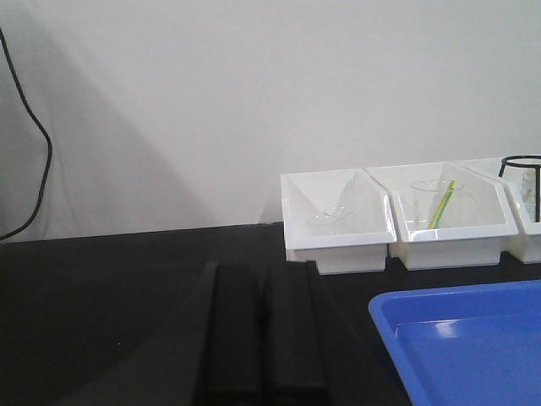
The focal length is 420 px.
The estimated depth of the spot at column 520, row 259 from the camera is 58.0 cm.
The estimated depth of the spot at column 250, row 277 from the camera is 10.6 cm.
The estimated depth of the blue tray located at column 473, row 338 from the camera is 42.4 cm.
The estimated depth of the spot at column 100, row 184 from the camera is 86.1 cm.
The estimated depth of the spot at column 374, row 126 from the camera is 80.7 cm.
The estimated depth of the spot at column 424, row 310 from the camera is 45.8 cm.
